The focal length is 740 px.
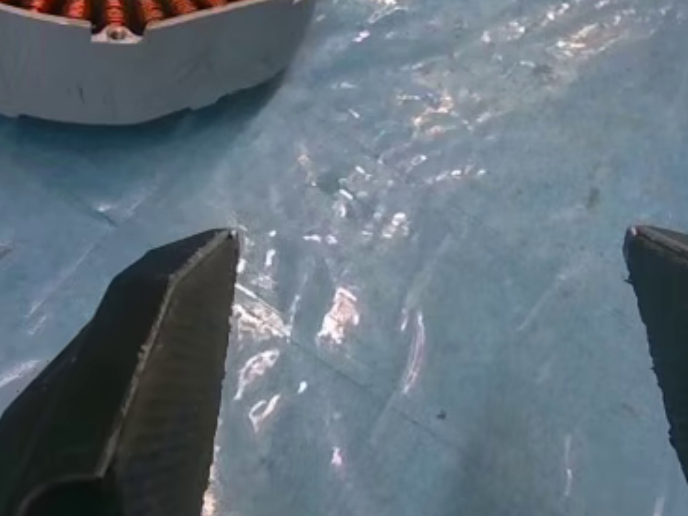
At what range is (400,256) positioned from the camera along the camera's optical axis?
0.472 feet

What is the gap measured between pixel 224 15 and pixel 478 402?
80 mm

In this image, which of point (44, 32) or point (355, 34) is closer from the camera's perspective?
point (44, 32)

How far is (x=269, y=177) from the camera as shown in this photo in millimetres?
143

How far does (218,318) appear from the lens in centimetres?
10.2

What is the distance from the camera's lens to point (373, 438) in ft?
0.401

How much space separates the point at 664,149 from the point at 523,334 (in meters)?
0.075

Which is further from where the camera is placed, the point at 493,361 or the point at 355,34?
the point at 355,34

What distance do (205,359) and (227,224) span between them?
0.146 feet

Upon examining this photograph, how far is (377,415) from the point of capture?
0.124 meters

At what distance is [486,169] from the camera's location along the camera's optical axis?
163mm

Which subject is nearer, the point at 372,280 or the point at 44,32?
the point at 44,32

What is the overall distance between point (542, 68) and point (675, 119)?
0.039 m

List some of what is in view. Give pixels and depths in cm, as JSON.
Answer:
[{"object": "copper windings", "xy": [68, 2], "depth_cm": 12.0}]

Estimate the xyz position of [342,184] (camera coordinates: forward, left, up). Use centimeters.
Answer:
(14.8, 0.0, 1.5)

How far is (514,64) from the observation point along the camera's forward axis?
7.26 inches

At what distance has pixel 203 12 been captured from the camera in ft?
0.386

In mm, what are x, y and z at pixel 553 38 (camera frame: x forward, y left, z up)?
(195, -57, 59)
